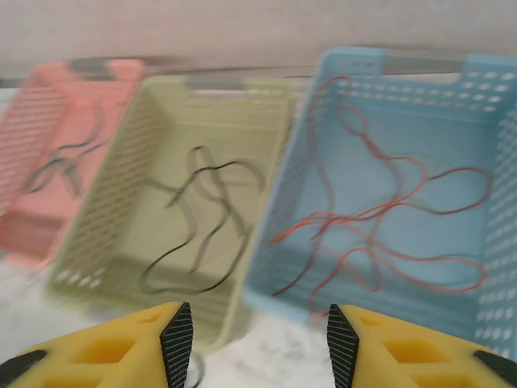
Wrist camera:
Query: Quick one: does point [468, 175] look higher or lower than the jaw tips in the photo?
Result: Higher
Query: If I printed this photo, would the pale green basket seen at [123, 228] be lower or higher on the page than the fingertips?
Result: Higher
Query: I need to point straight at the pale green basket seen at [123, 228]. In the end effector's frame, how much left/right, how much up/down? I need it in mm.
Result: Left 180 mm and down 146 mm
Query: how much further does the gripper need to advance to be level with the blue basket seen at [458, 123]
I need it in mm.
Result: 307 mm
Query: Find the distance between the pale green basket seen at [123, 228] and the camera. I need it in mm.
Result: 415 mm
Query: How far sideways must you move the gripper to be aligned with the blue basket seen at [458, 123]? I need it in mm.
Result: Right 233 mm
